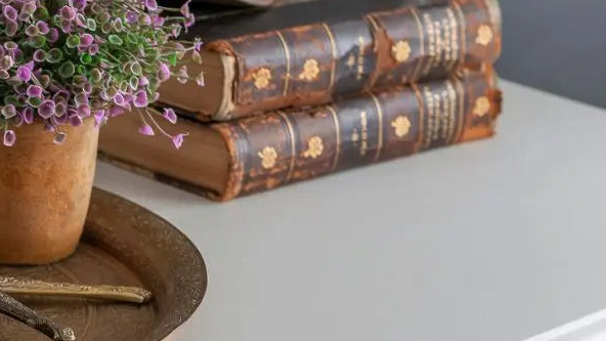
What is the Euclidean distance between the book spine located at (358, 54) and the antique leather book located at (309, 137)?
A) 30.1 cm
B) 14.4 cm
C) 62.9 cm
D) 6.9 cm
D
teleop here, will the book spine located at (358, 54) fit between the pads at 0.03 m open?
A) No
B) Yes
A
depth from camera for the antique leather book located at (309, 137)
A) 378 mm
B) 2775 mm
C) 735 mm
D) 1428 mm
D
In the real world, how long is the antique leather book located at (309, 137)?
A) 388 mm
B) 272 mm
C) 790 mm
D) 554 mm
B
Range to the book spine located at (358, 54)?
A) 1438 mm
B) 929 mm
A
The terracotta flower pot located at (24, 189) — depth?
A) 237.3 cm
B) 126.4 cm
B
